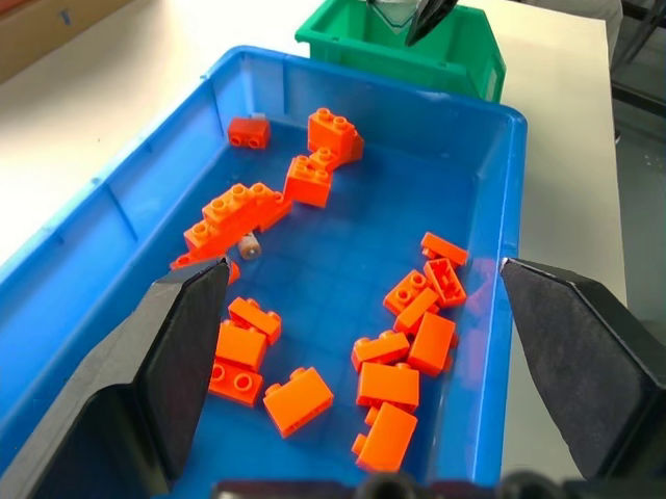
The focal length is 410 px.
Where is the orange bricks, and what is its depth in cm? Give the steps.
Position in the image: (390, 385)
Opposite edges: (359, 383), (419, 390)
Span in the image = √((419 - 359)² + (390 - 383)²) = 60 px
True span ≈ 3.0 cm
Distance = focal length × true span / span in the image = 410 × 3.0 / 60 = 20.5 cm
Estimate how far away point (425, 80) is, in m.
0.302
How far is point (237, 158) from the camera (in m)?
0.317
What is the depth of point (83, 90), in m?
0.370
